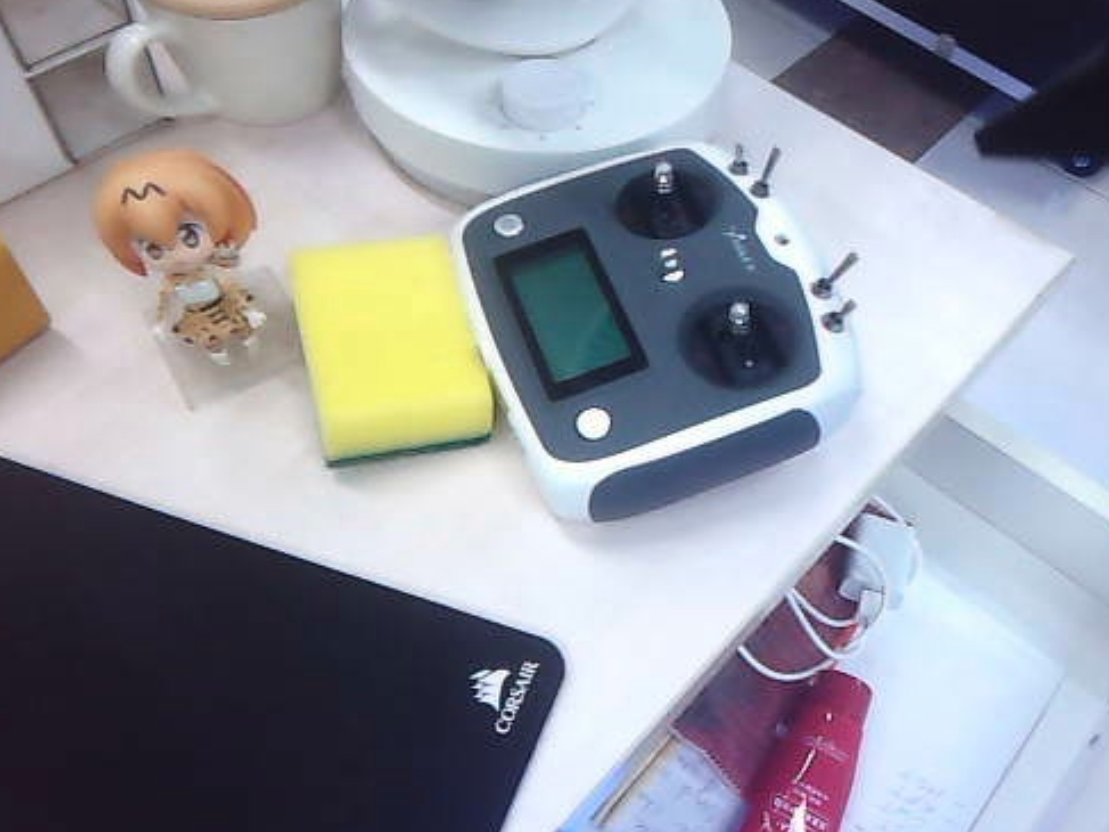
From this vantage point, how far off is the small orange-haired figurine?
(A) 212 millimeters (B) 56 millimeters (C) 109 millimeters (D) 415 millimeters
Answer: D
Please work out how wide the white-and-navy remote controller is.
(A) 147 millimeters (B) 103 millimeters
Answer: A
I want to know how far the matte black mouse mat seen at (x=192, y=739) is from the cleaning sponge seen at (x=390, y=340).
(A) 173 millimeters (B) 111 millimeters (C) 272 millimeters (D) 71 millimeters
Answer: A
